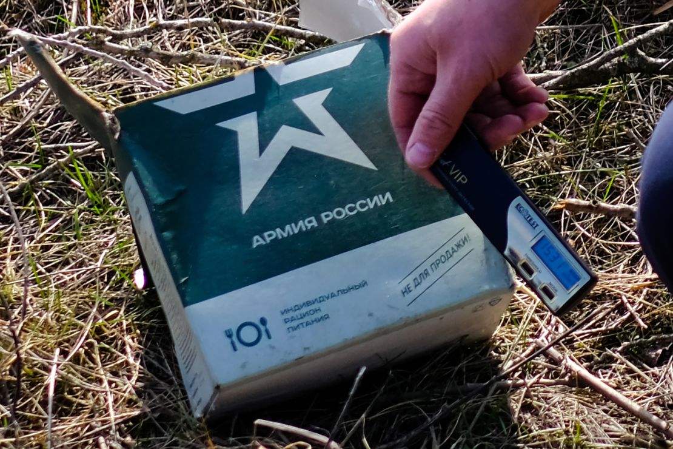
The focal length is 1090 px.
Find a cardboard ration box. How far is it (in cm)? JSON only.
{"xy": [297, 229], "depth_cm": 73.7}
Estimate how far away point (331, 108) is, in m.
0.772
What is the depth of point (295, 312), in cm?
71.7
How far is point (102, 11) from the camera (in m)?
1.031
